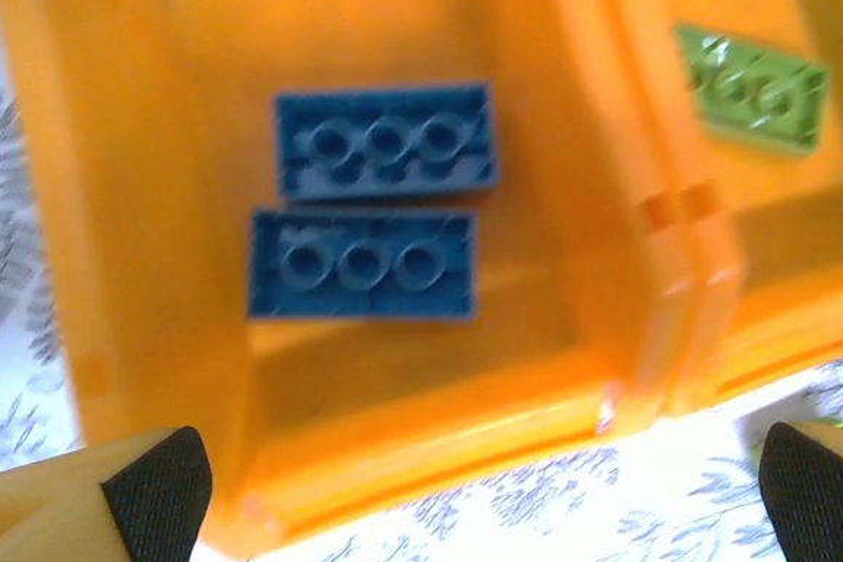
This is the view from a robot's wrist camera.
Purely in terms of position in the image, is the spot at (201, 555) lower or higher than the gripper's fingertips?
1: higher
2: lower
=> 2: lower
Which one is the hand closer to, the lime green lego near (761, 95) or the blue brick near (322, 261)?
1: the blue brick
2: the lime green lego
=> 1: the blue brick
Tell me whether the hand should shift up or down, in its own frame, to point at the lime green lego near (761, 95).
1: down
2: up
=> 2: up
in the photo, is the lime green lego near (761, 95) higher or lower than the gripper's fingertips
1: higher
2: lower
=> 1: higher
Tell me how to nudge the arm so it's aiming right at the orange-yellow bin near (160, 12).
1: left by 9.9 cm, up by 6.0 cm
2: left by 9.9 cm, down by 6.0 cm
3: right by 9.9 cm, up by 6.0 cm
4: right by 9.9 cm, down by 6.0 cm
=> 1: left by 9.9 cm, up by 6.0 cm
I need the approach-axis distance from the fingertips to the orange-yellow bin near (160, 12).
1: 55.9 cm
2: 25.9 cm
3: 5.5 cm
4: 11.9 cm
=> 4: 11.9 cm
